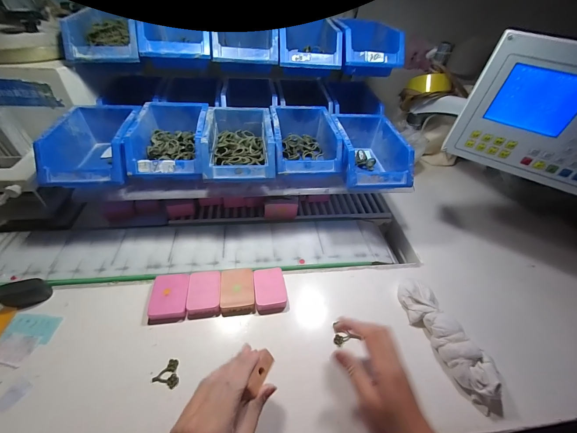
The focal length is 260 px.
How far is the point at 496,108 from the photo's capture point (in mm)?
427

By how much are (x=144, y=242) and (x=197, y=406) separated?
13.14 inches

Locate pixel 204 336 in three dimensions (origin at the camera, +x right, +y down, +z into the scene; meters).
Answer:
(-0.125, 0.179, 0.387)

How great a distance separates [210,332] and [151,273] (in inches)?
6.00

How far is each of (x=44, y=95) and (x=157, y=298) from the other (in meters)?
0.438

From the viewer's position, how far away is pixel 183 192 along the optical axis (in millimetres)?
454

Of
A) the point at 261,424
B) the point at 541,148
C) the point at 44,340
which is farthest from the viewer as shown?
the point at 541,148

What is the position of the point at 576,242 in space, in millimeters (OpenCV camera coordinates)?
(630, 56, 566)

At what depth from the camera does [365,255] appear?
50.8cm

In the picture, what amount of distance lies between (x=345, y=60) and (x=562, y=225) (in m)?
0.614

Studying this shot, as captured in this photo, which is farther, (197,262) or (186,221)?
(186,221)

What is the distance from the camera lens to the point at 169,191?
450mm

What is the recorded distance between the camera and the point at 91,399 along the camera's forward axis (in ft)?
1.064

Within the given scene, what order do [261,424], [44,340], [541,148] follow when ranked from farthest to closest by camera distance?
[541,148], [44,340], [261,424]

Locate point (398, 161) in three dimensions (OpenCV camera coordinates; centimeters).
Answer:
(21.2, -10.7, 49.9)

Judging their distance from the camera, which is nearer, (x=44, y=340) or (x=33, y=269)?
(x=44, y=340)

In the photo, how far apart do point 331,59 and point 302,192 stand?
276 mm

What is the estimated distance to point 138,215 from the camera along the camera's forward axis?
1.795ft

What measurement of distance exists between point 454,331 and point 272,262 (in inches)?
11.85

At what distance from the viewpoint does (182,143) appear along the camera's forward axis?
521mm

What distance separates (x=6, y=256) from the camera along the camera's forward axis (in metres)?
0.456

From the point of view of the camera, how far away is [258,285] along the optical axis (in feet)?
1.428
